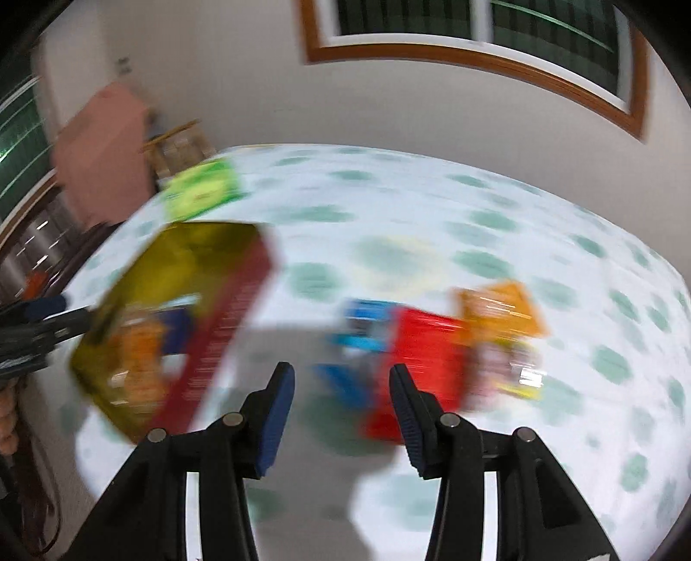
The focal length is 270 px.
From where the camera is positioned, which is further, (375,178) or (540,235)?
(375,178)

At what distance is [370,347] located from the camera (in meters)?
0.20

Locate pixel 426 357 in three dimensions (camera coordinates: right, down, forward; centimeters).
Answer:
(6.3, 4.3, 18.3)

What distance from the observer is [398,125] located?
94.6cm

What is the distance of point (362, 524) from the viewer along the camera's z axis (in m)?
0.13

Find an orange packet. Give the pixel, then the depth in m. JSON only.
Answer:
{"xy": [501, 311], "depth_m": 0.194}

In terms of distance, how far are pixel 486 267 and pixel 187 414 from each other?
12.55 inches

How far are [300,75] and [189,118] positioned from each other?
96.2 cm

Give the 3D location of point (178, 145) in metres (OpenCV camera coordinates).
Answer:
(-1.034, -0.977, 1.246)

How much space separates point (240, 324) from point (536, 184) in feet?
3.99

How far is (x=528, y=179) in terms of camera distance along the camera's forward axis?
0.83 metres

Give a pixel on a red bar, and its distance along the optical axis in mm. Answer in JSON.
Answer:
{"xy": [419, 354], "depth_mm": 185}

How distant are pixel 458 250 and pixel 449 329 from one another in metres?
0.12

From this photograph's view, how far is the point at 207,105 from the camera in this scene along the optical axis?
1.18 metres

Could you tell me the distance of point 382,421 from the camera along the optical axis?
0.517 ft

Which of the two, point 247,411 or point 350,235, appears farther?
point 350,235

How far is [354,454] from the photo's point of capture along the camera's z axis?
16.2cm

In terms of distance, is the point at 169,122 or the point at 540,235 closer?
the point at 540,235

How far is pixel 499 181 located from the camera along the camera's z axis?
38.1 centimetres

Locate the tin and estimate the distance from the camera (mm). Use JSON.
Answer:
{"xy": [182, 276], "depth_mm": 292}
